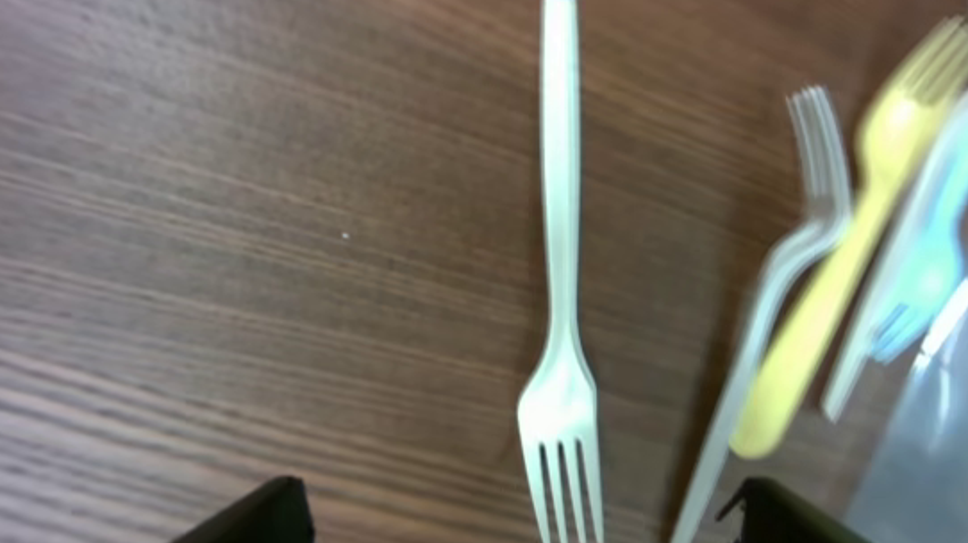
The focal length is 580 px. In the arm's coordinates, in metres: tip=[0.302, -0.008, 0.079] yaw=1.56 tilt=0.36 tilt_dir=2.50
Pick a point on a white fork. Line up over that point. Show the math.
White fork: pixel (558, 397)
Going straight down, the gripper lands at: (462, 359)
Offset right in the picture ≈ 0.030 m
Offset up in the picture ≈ -0.013 m
Picture right, in the arm's axes = (cos(yaw), sin(yaw)) = (cos(1.56), sin(1.56)) = (0.011, 1.000)
Picture up, in the arm's axes = (-sin(yaw), cos(yaw)) = (-1.000, 0.011)
Move = offset right × picture right + offset up × picture up = 0.030 × (0.011, 1.000) + (-0.013) × (-1.000, 0.011) = (0.013, 0.030) m
Target = tip + move = (0.302, -0.008) + (0.013, 0.030) = (0.315, 0.022) m
Distance to move = √(0.013² + 0.030²) = 0.033 m
Lined up before moving (within 0.02 m)? 0.033 ≥ 0.02, so no
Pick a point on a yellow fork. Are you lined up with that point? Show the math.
Yellow fork: pixel (915, 99)
Going straight down, the gripper lands at: (462, 359)
Offset right in the picture ≈ 0.154 m
Offset up in the picture ≈ 0.087 m
Picture right, in the arm's axes = (cos(yaw), sin(yaw)) = (cos(1.56), sin(1.56)) = (0.011, 1.000)
Picture up, in the arm's axes = (-sin(yaw), cos(yaw)) = (-1.000, 0.011)
Move = offset right × picture right + offset up × picture up = 0.154 × (0.011, 1.000) + 0.087 × (-1.000, 0.011) = (-0.085, 0.155) m
Target = tip + move = (0.302, -0.008) + (-0.085, 0.155) = (0.217, 0.147) m
Distance to move = √((-0.085)² + 0.155²) = 0.177 m
Lined up (within 0.02 m)? 0.177 ≥ 0.02, so no
